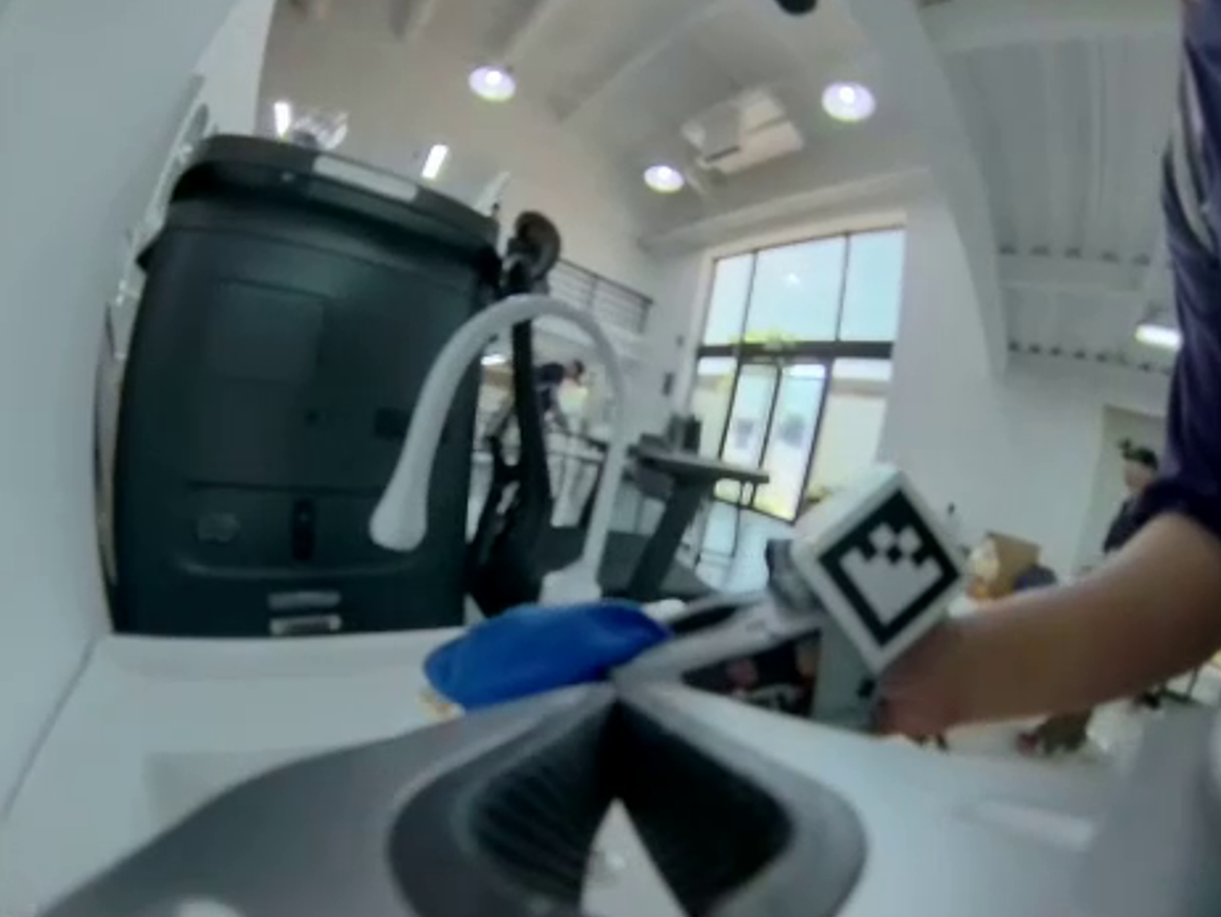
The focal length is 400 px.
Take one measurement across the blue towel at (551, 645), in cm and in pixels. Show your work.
True size ≈ 13.1 cm
Endpoints: (427, 676), (656, 619)
Size in the image = √((656 - 427)² + (676 - 619)²) = 236 px
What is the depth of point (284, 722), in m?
0.237
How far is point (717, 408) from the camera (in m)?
6.194
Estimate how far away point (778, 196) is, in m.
4.544
